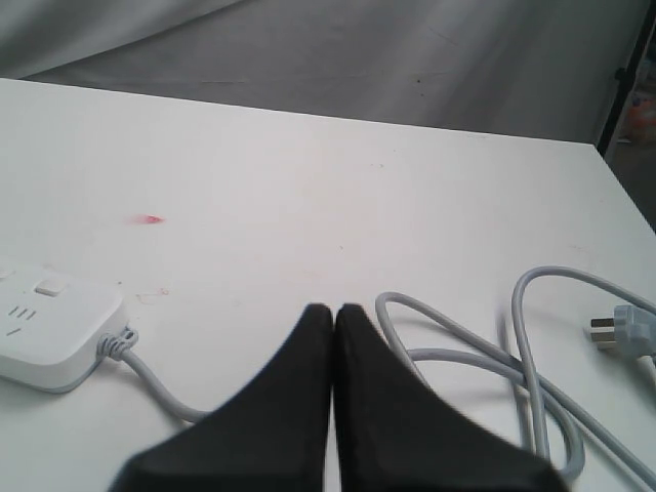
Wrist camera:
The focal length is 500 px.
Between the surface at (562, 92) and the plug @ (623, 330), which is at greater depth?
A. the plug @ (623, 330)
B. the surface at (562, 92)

B.

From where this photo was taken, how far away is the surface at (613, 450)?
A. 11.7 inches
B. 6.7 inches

A.

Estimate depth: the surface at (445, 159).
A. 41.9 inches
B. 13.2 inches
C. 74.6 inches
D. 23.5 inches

D.

